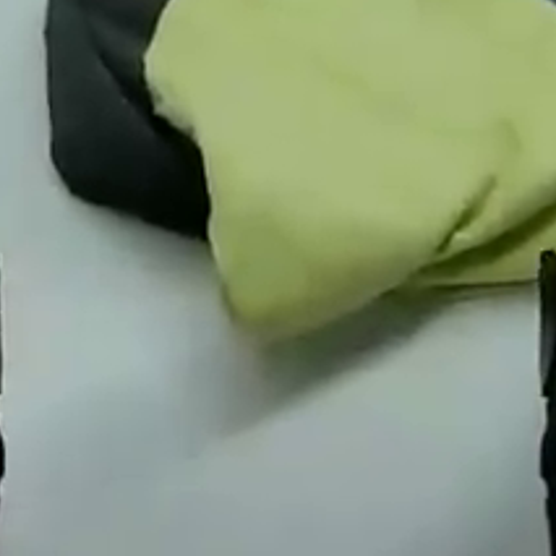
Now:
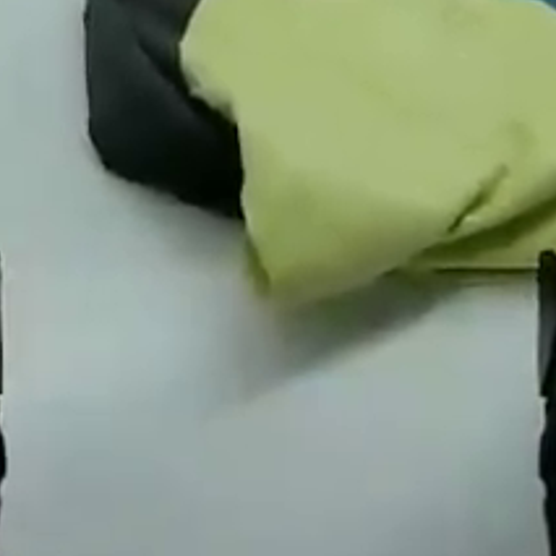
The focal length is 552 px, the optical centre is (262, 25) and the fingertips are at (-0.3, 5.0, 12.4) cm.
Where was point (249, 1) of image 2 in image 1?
[218, 2]
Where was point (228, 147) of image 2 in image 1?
[193, 172]
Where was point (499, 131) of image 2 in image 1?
[486, 133]
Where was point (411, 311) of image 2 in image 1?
[403, 330]
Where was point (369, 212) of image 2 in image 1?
[346, 238]
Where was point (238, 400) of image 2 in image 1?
[223, 433]
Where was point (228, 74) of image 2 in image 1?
[193, 89]
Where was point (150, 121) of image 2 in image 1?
[112, 142]
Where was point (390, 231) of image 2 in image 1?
[369, 259]
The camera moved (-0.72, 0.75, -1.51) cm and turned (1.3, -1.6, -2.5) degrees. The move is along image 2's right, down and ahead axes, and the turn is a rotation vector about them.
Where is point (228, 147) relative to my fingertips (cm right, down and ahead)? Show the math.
Match in image 1: (193, 172)
Lens distortion: small
Corrected for the turn = (193, 172) rotated by (-1.3, 1.6, 2.5) degrees = (202, 182)
Parallax in y = 182 - 147 = 35 px
Pixels from centre = 182 - 25 = 157 px
Depth = (focal length * move down - pixels from centre * move ahead) / parallax = (552 * 0.75 - 157 * (-1.51)) / 35 = (414 - (-237.07)) / 35 = 651.07 / 35 = 18.6 cm
Right of the camera = (x - centre x) * depth / focal length = (228 - 262) * 18.6 / 552 = -1.1 cm
Down from the camera = (y - centre y) * depth / focal length = (147 - 25) * 18.6 / 552 = 4.1 cm
Offset = (right, down, depth) - fingertips = (-1.1, 4.1, 18.6) - (-0.3, 5.0, 12.4) = (-0.8, -0.9, 6.2) cm
Between the fingers? no
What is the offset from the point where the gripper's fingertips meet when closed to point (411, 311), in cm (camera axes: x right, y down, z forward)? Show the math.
Match in image 1: (403, 330)
Lens distortion: too large to triangulate
Depth: about 18.3 cm
Right of the camera: about 5.6 cm
Down from the camera: about 10.8 cm
Offset = (right, down, depth) - fingertips = (5.6, 10.8, 18.3) - (-0.3, 5.0, 12.4) = (5.9, 5.8, 5.9) cm
Between the fingers? no
